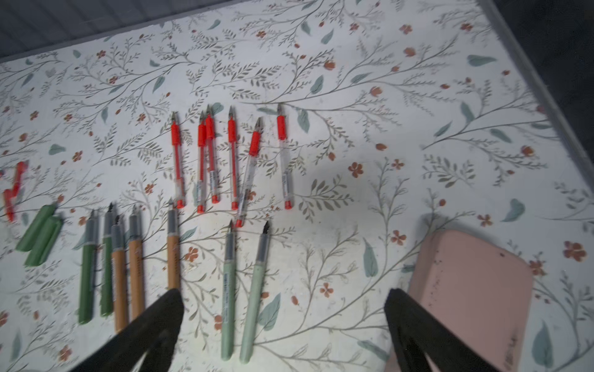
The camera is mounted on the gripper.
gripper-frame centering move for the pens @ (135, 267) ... Left 17.4 centimeters, then down 9.7 centimeters.
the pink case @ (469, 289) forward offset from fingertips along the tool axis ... 5.1 centimeters.
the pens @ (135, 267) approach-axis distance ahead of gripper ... 10.7 centimeters.
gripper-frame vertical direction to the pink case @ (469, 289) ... Down.
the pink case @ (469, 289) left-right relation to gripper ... Right.
